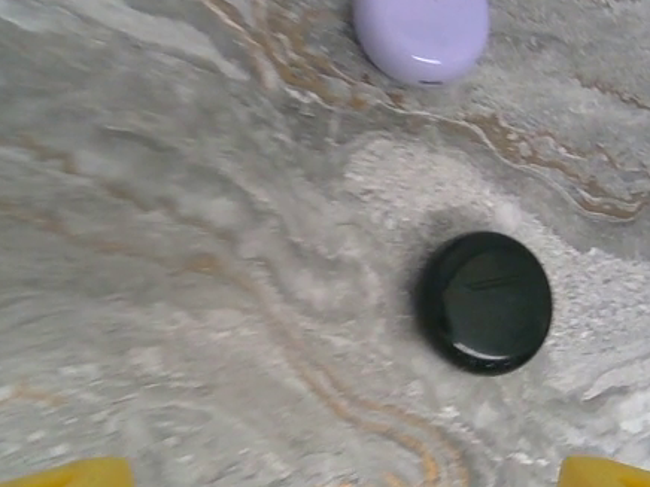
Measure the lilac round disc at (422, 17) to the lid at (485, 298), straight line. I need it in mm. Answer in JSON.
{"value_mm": 98}
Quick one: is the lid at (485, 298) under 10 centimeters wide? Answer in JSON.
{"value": true}
